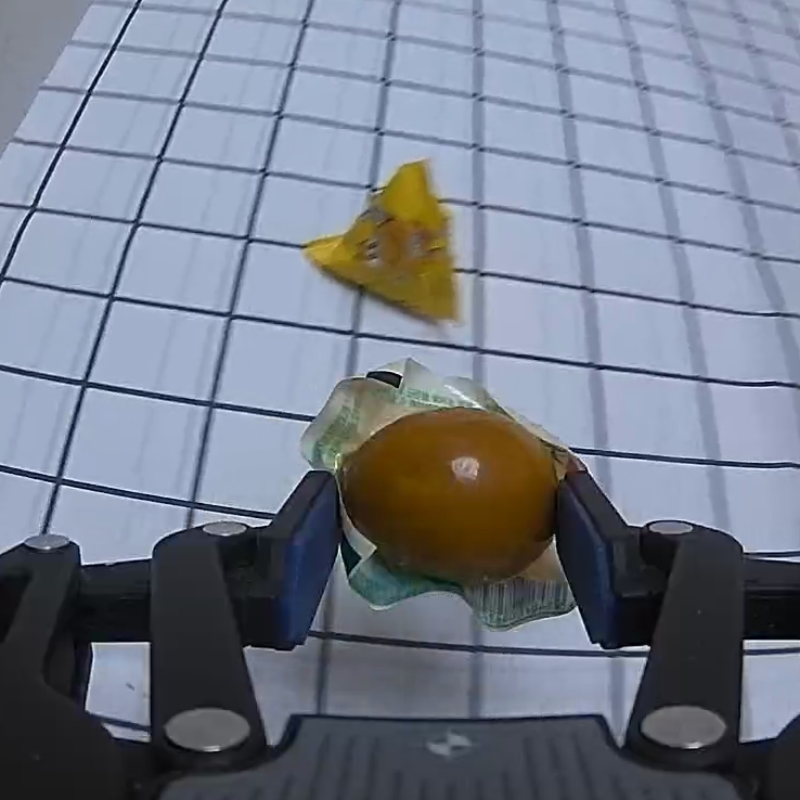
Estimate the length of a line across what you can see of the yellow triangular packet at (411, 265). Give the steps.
True size ≈ 5.4 cm
Endpoints: (364, 208), (456, 320)
Size in the image = √((456 - 364)² + (320 - 208)²) = 145 px
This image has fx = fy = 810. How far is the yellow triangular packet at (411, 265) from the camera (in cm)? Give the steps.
Distance = focal length · true size / size in the image = 810 · 5.4 / 145 = 30.2 cm
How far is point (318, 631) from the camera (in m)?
0.233
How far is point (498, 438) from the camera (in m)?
0.142
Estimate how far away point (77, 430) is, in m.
0.256
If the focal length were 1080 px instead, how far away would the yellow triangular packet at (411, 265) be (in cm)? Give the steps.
Distance = focal length · true size / size in the image = 1080 · 5.4 / 145 = 40.2 cm
